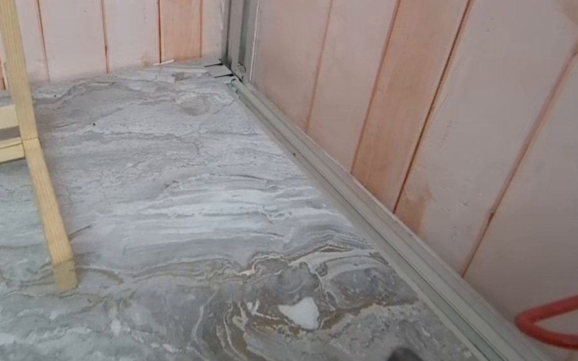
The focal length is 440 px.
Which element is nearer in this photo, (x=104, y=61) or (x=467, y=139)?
(x=467, y=139)

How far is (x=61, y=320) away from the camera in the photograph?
22.5 cm

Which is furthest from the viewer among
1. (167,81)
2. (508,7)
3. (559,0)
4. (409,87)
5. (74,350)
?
(167,81)

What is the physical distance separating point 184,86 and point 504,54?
0.911ft

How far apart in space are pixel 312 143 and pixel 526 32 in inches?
7.96

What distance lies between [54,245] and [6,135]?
4.64 inches

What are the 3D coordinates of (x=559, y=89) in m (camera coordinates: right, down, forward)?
(0.142, -0.049, 0.282)

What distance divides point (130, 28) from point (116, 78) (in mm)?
60

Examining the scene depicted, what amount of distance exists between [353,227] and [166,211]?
0.434 feet

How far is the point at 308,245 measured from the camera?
1.002 feet

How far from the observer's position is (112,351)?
220mm

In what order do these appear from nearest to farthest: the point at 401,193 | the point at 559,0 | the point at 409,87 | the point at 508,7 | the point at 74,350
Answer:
the point at 74,350, the point at 559,0, the point at 508,7, the point at 409,87, the point at 401,193

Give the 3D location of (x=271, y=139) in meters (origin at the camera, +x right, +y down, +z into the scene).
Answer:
(-0.019, -0.035, 0.399)

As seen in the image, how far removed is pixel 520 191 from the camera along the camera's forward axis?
314 millimetres

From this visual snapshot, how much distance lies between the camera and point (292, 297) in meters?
0.271

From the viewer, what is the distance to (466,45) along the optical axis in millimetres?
318

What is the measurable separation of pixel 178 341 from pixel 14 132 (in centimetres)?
19.6

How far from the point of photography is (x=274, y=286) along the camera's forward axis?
274 millimetres

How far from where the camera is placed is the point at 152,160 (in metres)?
0.343

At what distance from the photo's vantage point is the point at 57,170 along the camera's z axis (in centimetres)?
31.4

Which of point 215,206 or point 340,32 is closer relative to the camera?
point 215,206

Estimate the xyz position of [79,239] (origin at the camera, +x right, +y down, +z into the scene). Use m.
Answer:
(-0.139, 0.038, 0.268)

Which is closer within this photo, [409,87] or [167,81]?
[409,87]
